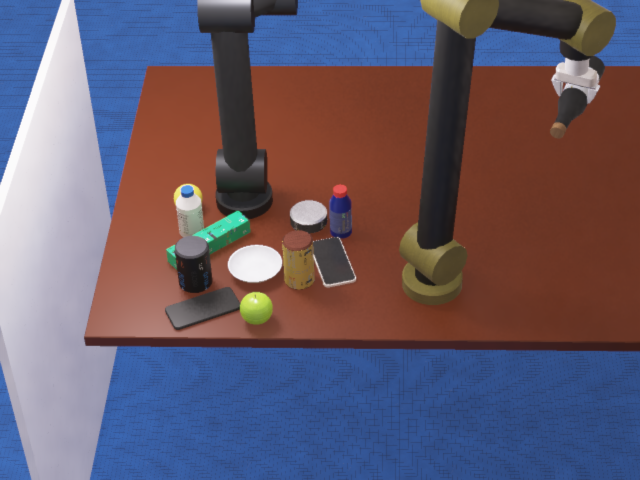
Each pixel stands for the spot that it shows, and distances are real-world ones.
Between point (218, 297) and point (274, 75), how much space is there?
2.780 feet

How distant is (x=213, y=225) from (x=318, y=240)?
24.0 cm

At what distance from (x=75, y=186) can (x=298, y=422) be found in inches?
36.60

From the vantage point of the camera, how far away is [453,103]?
270.7 centimetres

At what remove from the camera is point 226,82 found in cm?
299.7

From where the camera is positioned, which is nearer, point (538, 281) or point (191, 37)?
point (538, 281)

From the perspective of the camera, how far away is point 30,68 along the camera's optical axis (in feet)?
17.440

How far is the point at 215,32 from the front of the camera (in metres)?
2.908

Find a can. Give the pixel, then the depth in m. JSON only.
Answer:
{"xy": [193, 264], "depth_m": 2.998}

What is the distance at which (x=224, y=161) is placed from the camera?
3179 mm

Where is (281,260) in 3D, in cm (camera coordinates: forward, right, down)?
(309.4, -8.5, 4.5)

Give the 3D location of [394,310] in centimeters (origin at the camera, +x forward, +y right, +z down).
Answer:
(300.2, 16.0, 15.1)

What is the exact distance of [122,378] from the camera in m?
4.106

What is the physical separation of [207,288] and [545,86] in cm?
110.3

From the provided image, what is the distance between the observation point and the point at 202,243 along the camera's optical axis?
301.6 cm

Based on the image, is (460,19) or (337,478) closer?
(460,19)

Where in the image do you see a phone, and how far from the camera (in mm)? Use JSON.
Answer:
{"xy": [332, 262], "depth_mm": 3109}

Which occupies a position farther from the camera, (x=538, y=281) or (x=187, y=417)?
(x=187, y=417)

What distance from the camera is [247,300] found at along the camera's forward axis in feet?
9.681
